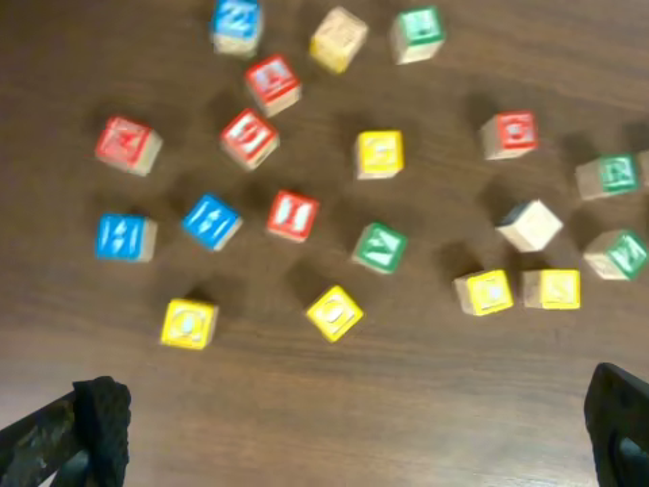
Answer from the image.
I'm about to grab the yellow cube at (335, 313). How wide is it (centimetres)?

3.2 centimetres.

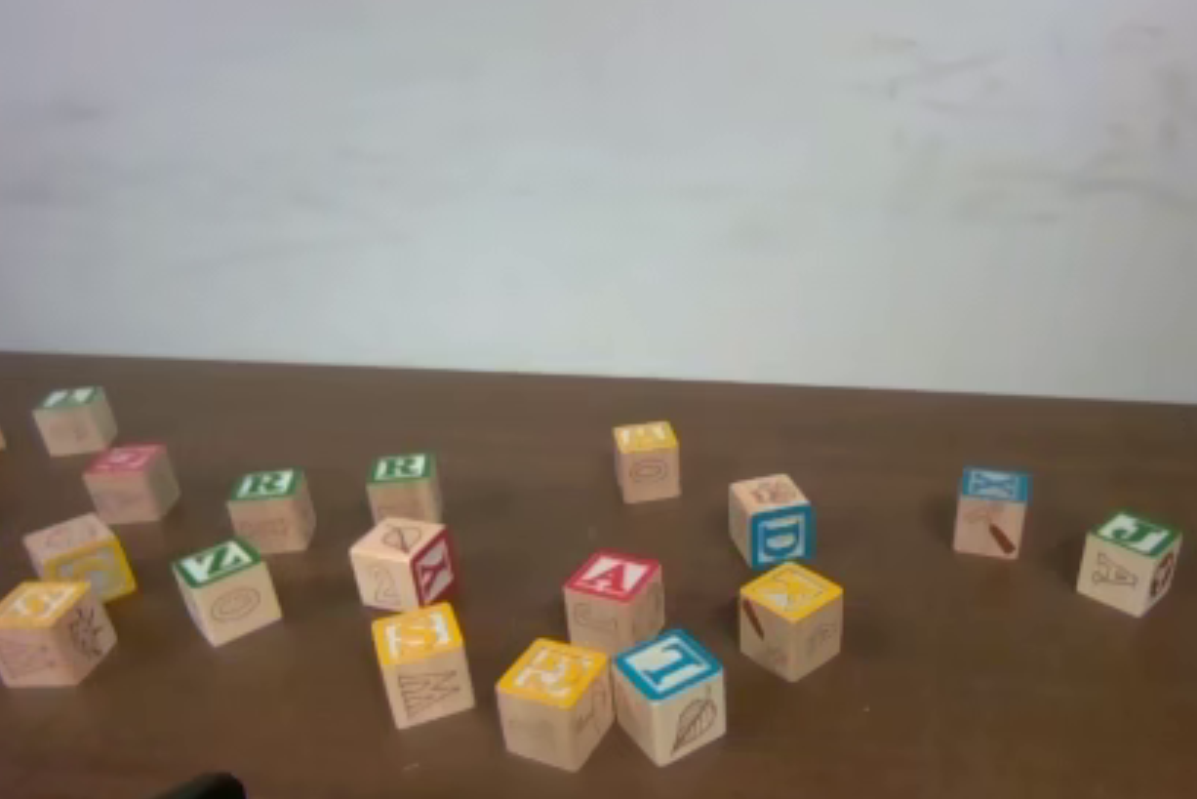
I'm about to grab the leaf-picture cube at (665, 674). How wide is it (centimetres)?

4.2 centimetres.

